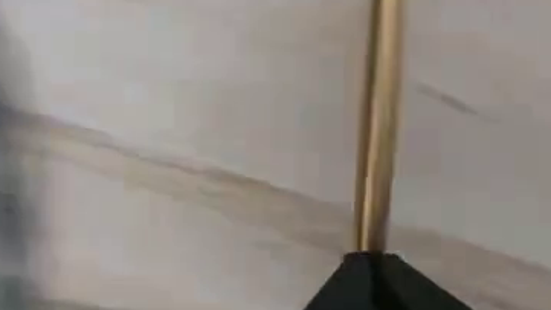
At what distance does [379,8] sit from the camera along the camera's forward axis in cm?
13.3

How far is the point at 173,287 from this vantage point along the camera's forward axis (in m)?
0.158

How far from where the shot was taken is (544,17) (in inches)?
5.03

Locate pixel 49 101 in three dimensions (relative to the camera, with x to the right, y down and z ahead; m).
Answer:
(-0.065, -0.015, 0.151)

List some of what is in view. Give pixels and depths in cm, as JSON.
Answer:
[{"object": "slim gold knife", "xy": [380, 77], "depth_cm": 13.7}]

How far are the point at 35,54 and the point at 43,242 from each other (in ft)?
0.186

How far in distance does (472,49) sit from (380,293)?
7.9cm

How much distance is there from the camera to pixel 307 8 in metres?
0.136

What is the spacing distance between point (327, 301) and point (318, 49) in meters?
0.080

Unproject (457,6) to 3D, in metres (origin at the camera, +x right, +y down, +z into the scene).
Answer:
(0.049, -0.039, 0.130)

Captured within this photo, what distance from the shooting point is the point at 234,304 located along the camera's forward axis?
0.157 metres

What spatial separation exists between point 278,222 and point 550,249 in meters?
0.082

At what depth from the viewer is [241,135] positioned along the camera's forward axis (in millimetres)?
145

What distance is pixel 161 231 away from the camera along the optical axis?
0.155 m

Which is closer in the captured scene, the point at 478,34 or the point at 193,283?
the point at 478,34

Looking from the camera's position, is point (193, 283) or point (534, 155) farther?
point (193, 283)

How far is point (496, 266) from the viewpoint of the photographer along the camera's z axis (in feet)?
0.470
